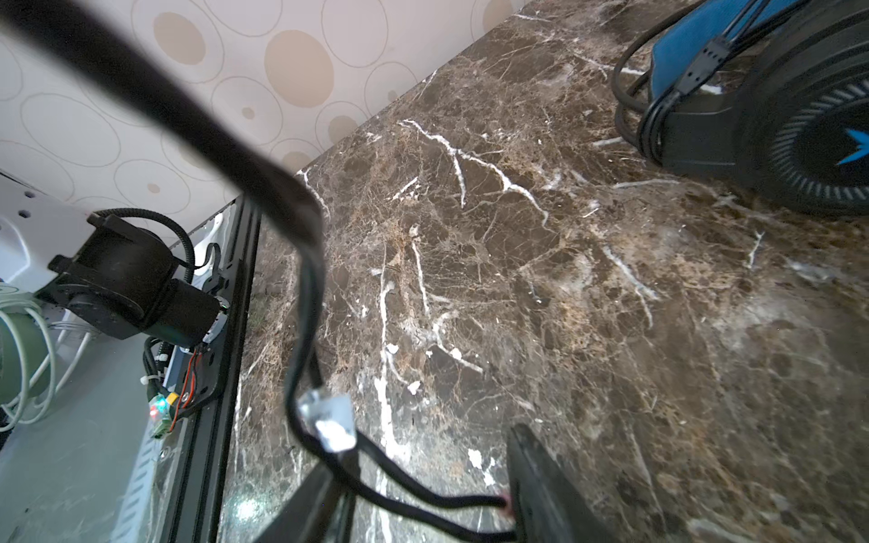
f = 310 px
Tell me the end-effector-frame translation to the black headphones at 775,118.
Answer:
16.5 centimetres right, 8.2 centimetres up, 9.7 centimetres forward
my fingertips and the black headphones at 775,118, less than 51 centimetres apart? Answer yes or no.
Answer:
yes
